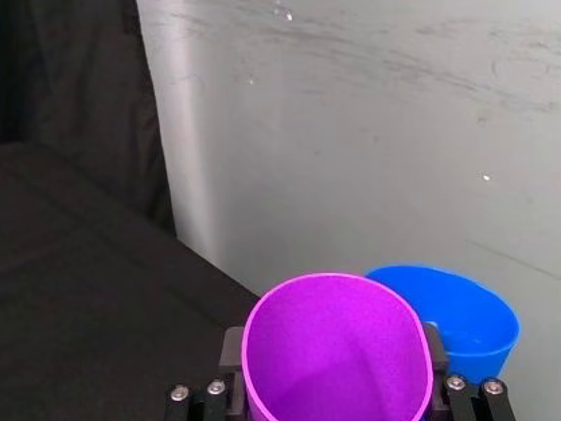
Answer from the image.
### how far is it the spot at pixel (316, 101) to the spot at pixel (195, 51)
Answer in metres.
That's roughly 0.282 metres.

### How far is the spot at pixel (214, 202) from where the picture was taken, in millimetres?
Approximately 1045 millimetres.

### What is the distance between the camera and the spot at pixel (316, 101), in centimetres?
Its depth is about 74.3 centimetres.

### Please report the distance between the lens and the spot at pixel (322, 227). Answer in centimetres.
The spot at pixel (322, 227) sits about 83.9 centimetres away.

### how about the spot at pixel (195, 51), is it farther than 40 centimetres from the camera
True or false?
true

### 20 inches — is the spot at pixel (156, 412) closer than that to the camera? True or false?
true

